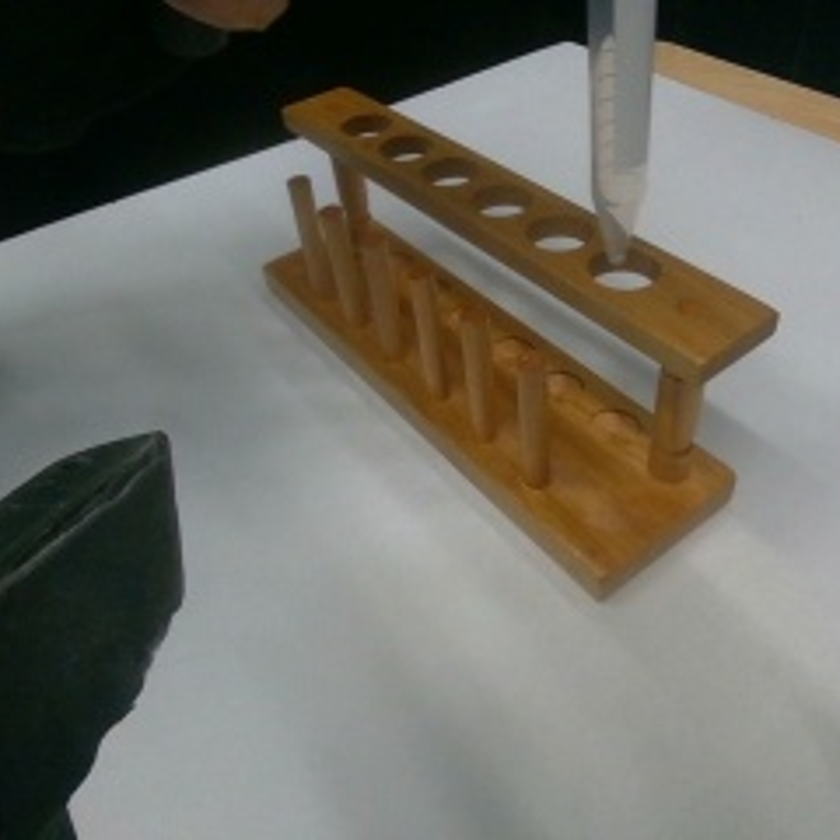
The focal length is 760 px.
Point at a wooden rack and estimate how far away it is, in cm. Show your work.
Pixel: (589, 463)
Edge pixels: (435, 441), (562, 199)
Size in the image = √((562 - 435)² + (441 - 199)²) = 273 px
True size ≈ 10.1 cm
Depth = focal length · true size / size in the image = 760 · 10.1 / 273 = 28.1 cm
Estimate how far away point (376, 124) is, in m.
0.336
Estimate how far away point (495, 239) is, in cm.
25.9
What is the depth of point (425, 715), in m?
0.230
